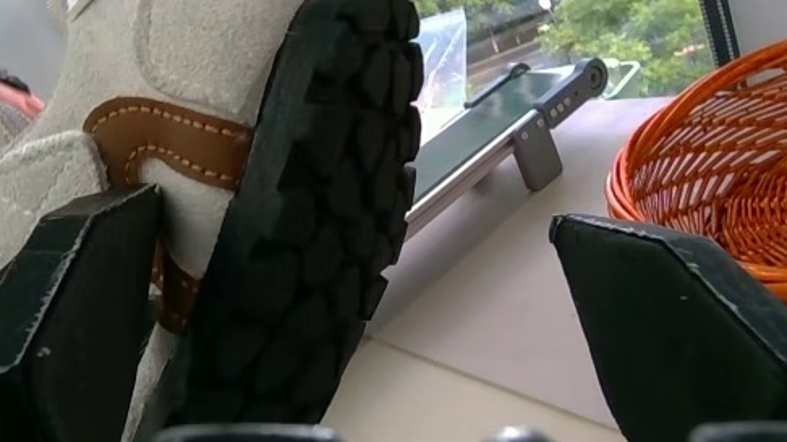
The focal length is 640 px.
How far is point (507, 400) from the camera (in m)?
0.33
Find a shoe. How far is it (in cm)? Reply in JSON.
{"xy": [242, 81], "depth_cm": 10.4}
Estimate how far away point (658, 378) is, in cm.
7.7
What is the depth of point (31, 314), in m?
0.06
